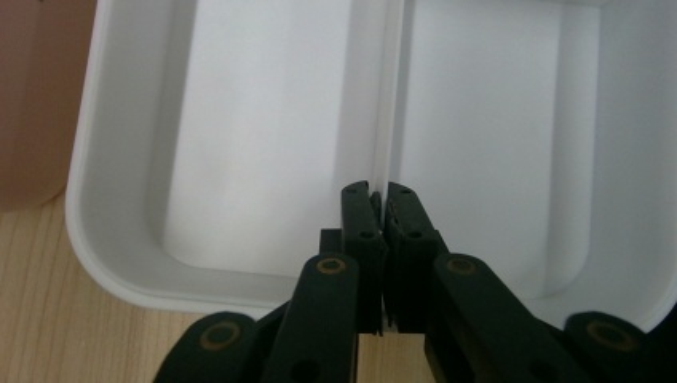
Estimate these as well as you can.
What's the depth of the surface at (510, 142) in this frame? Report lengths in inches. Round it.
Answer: 6 inches
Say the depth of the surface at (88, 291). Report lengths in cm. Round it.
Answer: 15 centimetres
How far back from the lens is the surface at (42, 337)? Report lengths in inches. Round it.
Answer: 6 inches
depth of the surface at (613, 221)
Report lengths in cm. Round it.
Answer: 15 centimetres
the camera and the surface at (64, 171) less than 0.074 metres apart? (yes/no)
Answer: no
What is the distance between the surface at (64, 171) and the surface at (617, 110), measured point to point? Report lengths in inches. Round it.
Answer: 10 inches
